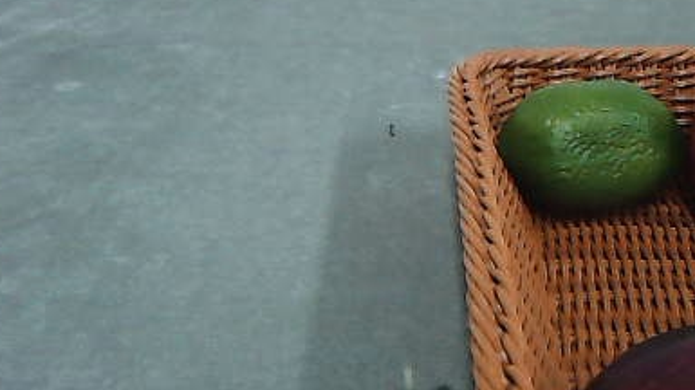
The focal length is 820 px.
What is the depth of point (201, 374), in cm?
30.3
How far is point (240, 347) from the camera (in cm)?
31.5
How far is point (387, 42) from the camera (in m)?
0.602
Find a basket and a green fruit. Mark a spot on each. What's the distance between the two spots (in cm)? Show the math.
Basket: pixel (564, 291), depth ≈ 32.4 cm
Green fruit: pixel (583, 145), depth ≈ 34.0 cm
Gap in the image plane ≈ 6.0 cm
Depth gap = 34.0 - 32.4 = 1.6 cm
Total distance = √(gap in the image plane² + depth gap²) = √(6.0² + 1.6²) = 6.2 cm
